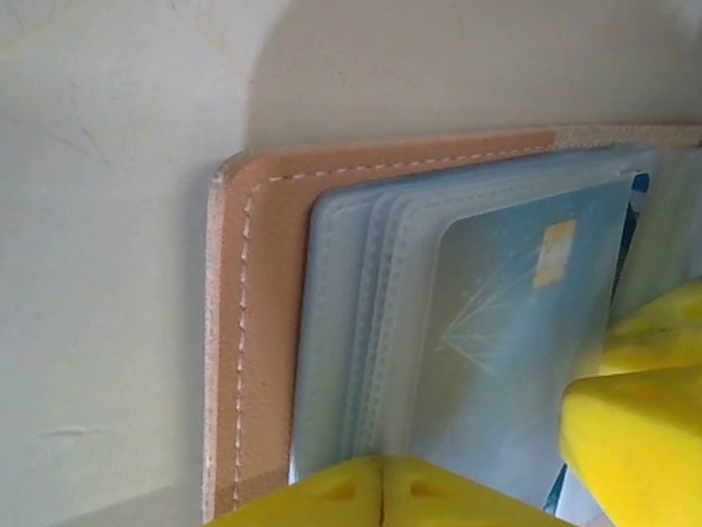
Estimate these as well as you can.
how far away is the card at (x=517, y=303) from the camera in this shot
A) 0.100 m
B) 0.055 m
A
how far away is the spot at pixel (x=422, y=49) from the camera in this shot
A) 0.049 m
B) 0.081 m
B
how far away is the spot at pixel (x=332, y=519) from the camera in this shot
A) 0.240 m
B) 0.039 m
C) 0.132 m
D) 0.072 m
D
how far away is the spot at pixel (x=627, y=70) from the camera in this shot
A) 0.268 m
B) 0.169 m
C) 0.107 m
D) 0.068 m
C
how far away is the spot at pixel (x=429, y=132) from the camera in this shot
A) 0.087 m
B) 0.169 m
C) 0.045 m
A
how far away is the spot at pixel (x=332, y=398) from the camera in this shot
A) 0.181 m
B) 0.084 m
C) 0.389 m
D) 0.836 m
B
